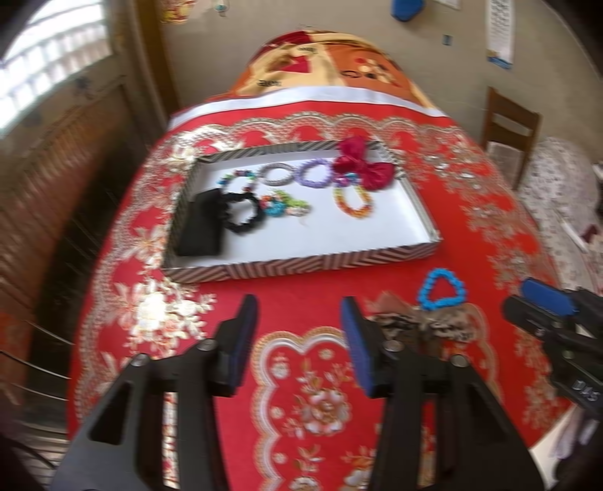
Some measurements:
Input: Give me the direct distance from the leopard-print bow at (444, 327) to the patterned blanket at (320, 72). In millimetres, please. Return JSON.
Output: {"value_mm": 586}
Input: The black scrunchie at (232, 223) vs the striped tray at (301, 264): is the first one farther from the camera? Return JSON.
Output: {"value": true}
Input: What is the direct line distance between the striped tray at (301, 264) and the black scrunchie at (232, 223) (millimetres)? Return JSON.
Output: {"value_mm": 111}
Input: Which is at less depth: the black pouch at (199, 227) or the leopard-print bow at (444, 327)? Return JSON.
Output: {"value": "leopard-print bow"}
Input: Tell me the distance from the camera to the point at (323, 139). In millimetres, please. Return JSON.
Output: {"value_mm": 419}
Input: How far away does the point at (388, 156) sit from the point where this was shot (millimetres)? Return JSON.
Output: {"value_mm": 345}
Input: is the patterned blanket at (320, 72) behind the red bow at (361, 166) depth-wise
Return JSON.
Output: {"value": true}
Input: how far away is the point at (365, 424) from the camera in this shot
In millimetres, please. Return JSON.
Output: {"value_mm": 166}
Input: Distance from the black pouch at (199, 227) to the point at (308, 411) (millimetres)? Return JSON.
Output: {"value_mm": 235}
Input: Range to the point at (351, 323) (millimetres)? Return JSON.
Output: {"value_mm": 96}
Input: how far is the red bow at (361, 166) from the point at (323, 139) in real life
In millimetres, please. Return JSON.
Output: {"value_mm": 126}
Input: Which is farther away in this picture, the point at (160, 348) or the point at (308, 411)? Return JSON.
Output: {"value": "point at (160, 348)"}
